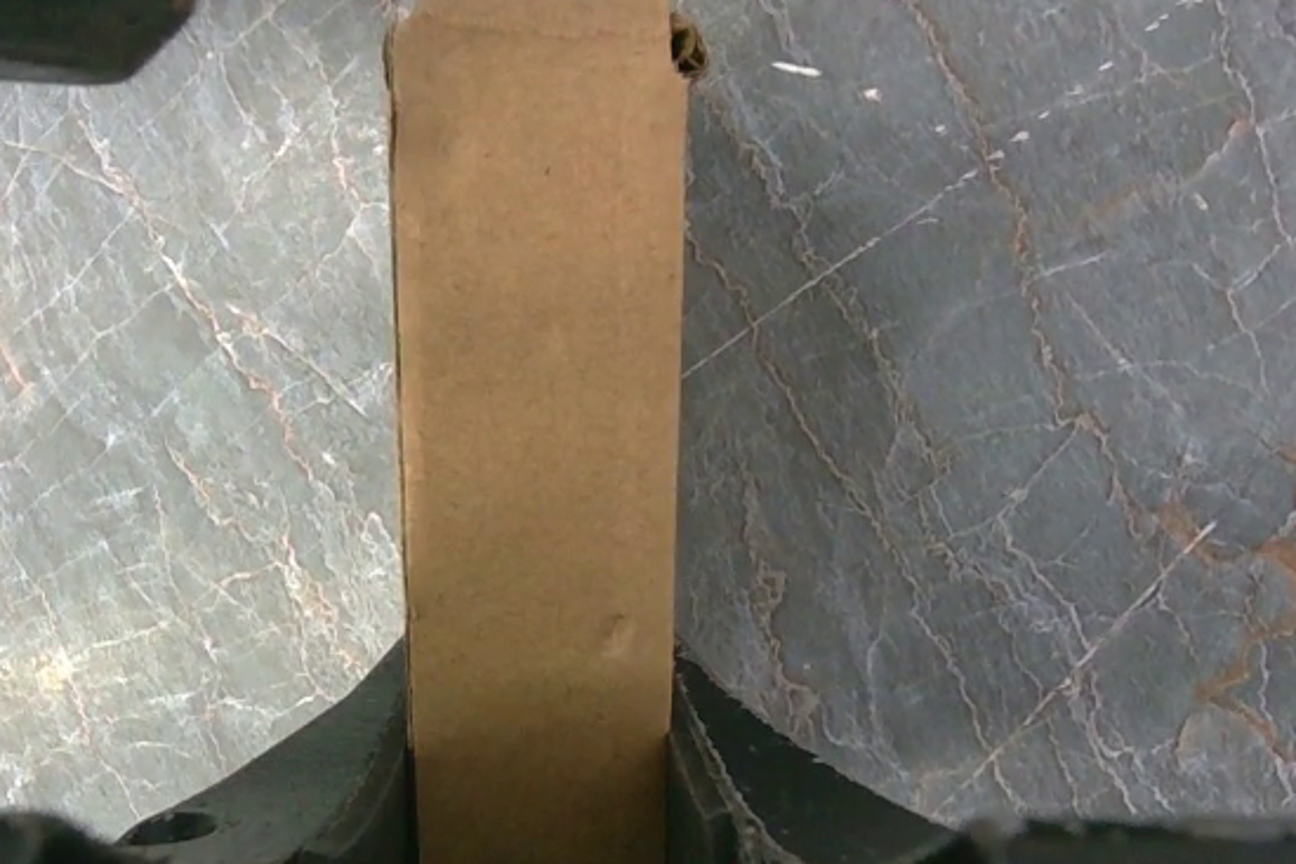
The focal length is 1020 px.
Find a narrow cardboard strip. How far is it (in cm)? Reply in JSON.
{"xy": [533, 76], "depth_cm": 8.1}
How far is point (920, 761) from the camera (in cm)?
19.0
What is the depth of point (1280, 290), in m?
0.158
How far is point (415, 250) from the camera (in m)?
0.083
